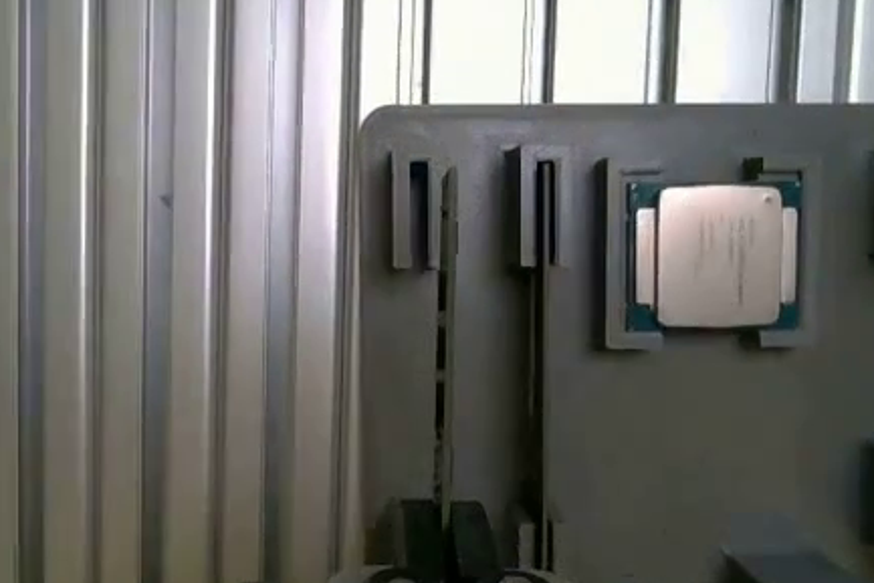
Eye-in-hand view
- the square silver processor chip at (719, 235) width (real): 1.5 inches
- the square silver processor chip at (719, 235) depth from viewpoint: 9.2 inches
